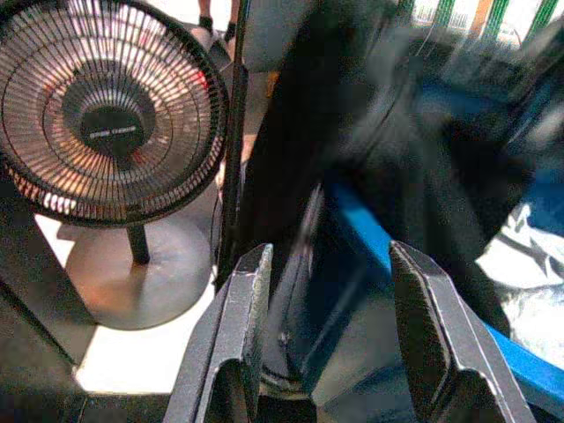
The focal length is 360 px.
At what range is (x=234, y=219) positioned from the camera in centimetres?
47.7

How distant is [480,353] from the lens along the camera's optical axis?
0.07 m

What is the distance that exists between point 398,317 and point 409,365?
0.01 metres

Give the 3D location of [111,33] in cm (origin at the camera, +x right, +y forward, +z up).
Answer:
(-19.7, 40.3, 20.2)

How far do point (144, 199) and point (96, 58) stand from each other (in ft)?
0.67

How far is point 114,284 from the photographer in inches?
30.02

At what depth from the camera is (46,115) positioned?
424mm

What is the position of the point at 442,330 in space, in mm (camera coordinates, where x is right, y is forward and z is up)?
(32, 73, -25)

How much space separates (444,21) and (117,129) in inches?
15.19

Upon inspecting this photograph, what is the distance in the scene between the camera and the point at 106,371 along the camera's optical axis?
2.266 feet

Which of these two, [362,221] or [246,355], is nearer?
[246,355]

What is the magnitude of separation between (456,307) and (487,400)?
1.9 centimetres

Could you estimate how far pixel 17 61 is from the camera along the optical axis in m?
0.38

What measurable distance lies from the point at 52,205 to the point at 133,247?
0.891 feet

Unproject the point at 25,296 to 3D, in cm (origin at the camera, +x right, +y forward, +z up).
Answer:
(-32.1, 44.0, -10.6)

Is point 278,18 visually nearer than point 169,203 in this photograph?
Yes

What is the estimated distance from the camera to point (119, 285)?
76.2cm

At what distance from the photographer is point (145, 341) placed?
731 millimetres

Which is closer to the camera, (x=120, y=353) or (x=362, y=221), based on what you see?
(x=362, y=221)

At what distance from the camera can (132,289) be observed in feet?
2.51

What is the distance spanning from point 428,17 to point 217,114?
11.41 inches

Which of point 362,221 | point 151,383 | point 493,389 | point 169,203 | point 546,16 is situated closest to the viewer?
point 493,389

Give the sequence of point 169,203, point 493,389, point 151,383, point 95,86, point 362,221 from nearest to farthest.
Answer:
1. point 493,389
2. point 362,221
3. point 95,86
4. point 169,203
5. point 151,383
